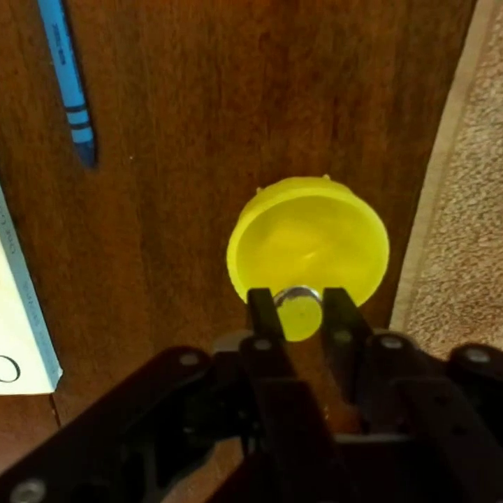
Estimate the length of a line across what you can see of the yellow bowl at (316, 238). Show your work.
Actual size ≈ 5.6 cm
Opposite edges: (230, 237), (389, 242)
Size in the image = √((389 − 230)² + (242 − 237)²) = 159 px
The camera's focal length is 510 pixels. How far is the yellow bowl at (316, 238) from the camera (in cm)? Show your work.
Depth = focal length × actual size ÷ size in the image = 510 × 5.6 ÷ 159 = 18.0 cm
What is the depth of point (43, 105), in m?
0.198
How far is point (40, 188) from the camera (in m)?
0.216
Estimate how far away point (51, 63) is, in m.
0.189
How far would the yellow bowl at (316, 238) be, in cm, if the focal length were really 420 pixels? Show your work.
Depth = focal length × actual size ÷ size in the image = 420 × 5.6 ÷ 159 = 14.8 cm
